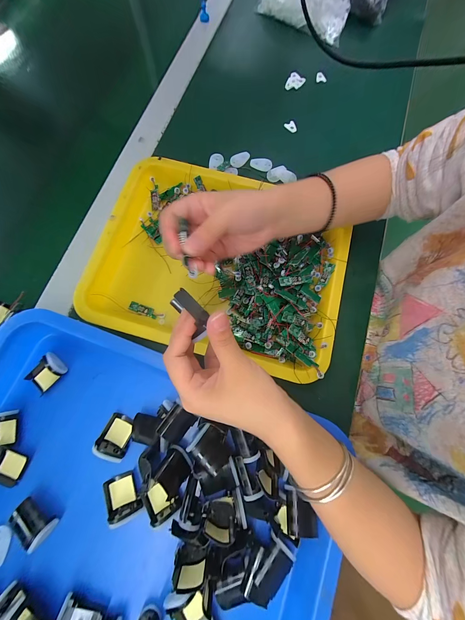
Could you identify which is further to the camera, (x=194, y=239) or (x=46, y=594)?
(x=46, y=594)

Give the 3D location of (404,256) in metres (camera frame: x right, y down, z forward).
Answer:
(0.216, -0.068, 0.297)

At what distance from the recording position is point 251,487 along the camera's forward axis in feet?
0.803

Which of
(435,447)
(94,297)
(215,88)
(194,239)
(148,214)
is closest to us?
(194,239)

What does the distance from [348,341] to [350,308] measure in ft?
0.150

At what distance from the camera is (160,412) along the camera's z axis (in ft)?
0.907

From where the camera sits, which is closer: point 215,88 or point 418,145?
point 418,145

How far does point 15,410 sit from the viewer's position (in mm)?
277

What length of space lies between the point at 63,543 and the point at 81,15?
5.012 feet

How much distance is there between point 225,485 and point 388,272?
1.124 feet

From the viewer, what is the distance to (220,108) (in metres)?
0.423

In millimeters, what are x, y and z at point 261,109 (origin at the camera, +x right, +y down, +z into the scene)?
(55, -388, 442)

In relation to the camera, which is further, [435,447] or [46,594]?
[46,594]

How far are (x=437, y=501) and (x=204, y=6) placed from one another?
34.39 inches

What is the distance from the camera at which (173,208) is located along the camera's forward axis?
19.8 cm

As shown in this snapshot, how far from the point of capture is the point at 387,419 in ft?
0.864

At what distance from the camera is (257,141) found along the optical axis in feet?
1.519

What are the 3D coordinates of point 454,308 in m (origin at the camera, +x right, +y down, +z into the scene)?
(0.195, -0.002, 0.210)

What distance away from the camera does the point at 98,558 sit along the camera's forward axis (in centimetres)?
25.7

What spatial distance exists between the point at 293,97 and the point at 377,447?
595 millimetres

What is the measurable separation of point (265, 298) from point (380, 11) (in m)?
0.656

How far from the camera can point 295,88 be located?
1.410 feet

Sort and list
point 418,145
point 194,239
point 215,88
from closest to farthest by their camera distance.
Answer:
point 194,239
point 418,145
point 215,88
